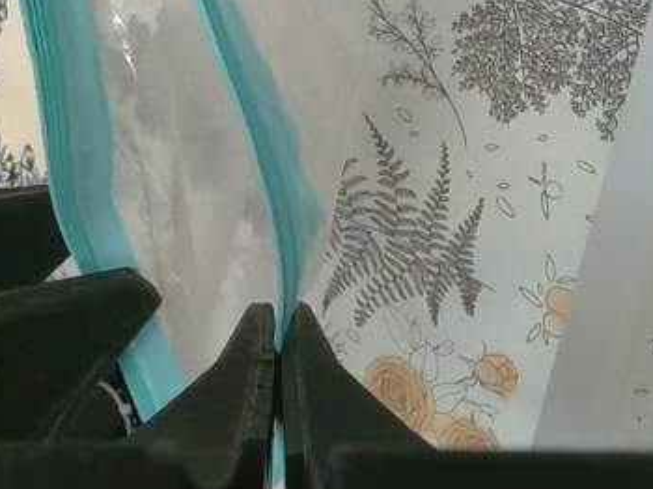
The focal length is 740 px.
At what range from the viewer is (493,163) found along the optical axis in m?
0.286

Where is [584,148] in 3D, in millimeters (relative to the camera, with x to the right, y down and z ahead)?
(90, -34, 260)

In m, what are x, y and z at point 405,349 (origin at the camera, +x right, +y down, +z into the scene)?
(0.035, 0.047, 0.333)

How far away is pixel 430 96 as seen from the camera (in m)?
0.301

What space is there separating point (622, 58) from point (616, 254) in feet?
0.401

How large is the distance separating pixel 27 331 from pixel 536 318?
19.7cm

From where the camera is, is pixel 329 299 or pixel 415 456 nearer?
pixel 415 456

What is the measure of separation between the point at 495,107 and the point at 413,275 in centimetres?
8.2

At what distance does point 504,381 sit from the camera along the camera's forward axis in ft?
0.982

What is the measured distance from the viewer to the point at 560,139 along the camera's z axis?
266 mm

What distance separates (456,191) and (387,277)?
5.5 cm

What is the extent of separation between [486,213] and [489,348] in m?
0.055

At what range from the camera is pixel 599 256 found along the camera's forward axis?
6.00 inches

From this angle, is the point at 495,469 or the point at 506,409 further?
the point at 506,409

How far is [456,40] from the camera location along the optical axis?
0.288m

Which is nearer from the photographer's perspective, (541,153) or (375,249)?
(541,153)

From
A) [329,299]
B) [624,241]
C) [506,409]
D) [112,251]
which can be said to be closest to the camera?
[624,241]

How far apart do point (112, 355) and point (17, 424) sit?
0.025 m

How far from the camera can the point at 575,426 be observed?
16.3 centimetres

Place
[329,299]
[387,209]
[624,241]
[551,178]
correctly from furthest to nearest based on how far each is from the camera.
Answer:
[329,299] → [387,209] → [551,178] → [624,241]

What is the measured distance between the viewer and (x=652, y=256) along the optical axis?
148 millimetres

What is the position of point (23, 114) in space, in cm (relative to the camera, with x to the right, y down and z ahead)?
(-23.5, -10.0, 55.2)

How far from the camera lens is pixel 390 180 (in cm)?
32.2
